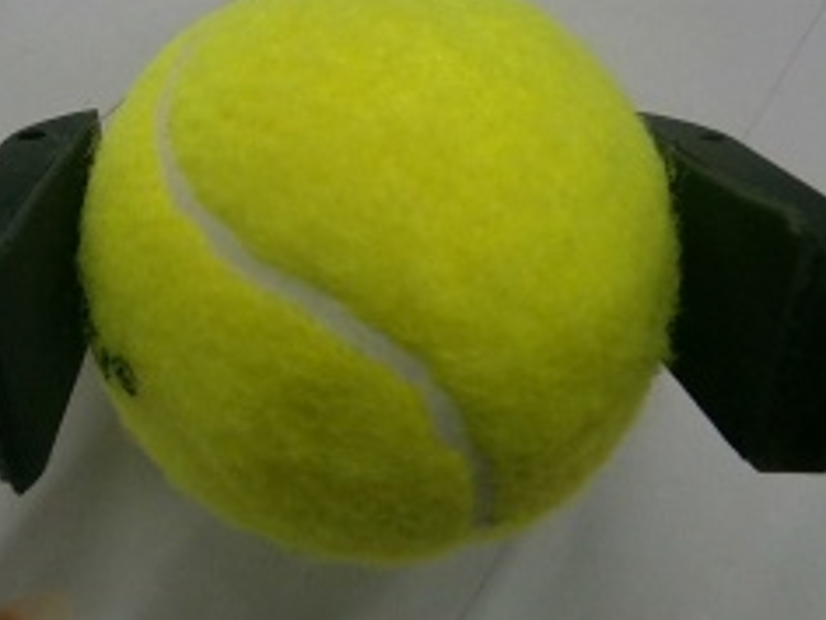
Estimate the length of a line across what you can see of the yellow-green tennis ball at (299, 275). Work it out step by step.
Actual span ~ 5.2 cm
Edge pixels: (92, 313), (667, 208)
Apparent span = sqrt((667 - 92)**2 + (313 - 208)**2) = 585 px
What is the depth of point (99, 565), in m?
0.10
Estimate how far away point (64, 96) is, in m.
0.12
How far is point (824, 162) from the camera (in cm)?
15.0
